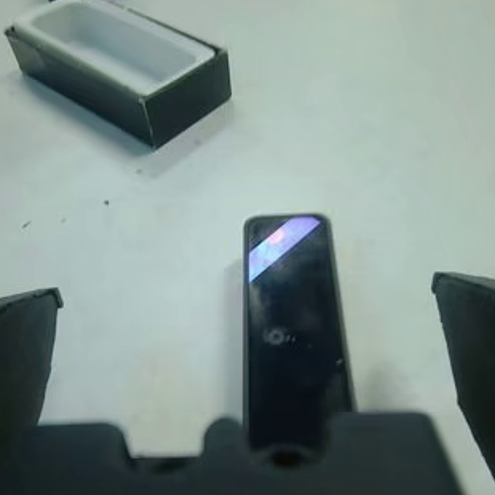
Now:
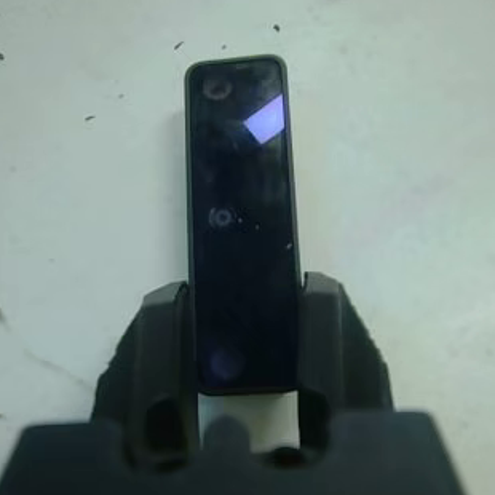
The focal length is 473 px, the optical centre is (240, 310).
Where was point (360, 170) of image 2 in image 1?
[176, 294]
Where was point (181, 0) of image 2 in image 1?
[31, 195]
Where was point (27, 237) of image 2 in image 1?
out of view
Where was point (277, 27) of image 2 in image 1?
[106, 202]
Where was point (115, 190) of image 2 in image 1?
out of view
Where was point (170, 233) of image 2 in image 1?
hidden
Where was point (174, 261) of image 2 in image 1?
hidden
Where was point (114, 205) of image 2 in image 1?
out of view
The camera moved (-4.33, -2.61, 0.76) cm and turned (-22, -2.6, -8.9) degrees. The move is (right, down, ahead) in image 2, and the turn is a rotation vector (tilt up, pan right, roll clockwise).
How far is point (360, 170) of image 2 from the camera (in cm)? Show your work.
Same point in image 1: (176, 294)
Lens distortion: small
Without the rotation = (176, 294) rotated by (22, 2.6, 8.9) degrees = (211, 92)
Disparity in x = 211 - 360 = -149 px
Pixels from centre = 211 - 240 = -29 px
Depth = (focal length * move right - pixels from centre * move ahead) / disparity = (473 * (-4.33) - (-29) * 0.76) / (-149) = (-2048.09 - (-22.04)) / (-149) = -2026.05 / (-149) = 13.6 cm
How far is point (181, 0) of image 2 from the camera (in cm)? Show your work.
Same point in image 1: (31, 195)
Lens distortion: small
Without the rotation = (31, 195) rotated by (22, 2.6, 8.9) degrees = (56, -62)
Disparity in x = 56 - 181 = -125 px
Pixels from centre = 56 - 240 = -184 px
Depth = (focal length * move right - pixels from centre * move ahead) / disparity = (473 * (-4.33) - (-184) * 0.76) / (-125) = (-2048.09 - (-139.84)) / (-125) = -1908.25 / (-125) = 15.3 cm
